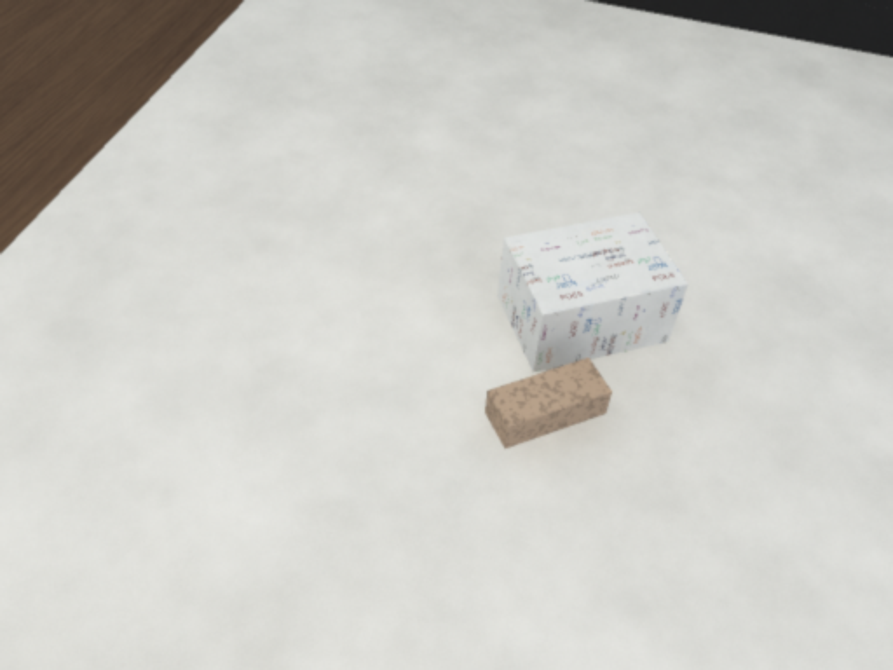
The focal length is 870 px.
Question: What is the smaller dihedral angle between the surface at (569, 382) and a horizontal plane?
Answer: 0 deg

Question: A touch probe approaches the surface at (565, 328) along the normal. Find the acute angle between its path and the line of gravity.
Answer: 90 deg

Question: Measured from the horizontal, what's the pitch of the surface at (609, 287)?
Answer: 0 deg

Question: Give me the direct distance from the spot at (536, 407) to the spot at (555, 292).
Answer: 0.06 meters

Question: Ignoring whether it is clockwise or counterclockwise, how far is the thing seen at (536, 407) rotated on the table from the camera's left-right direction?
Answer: 23 deg

